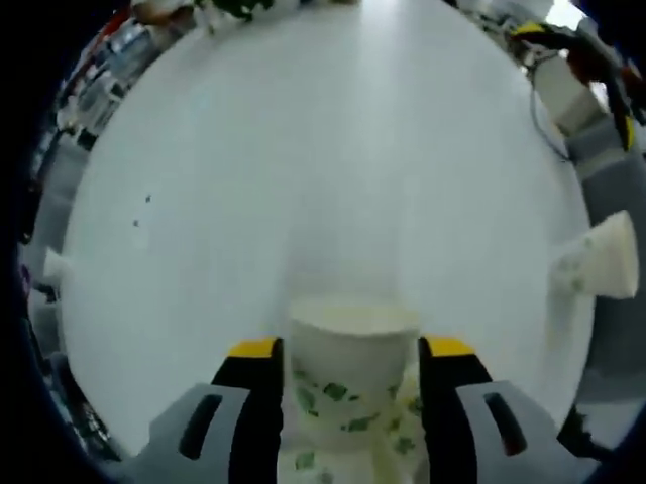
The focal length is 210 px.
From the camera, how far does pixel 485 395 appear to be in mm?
51

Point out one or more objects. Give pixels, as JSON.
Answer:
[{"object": "upright paper cup", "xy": [352, 368]}, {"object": "cable", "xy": [533, 109]}]
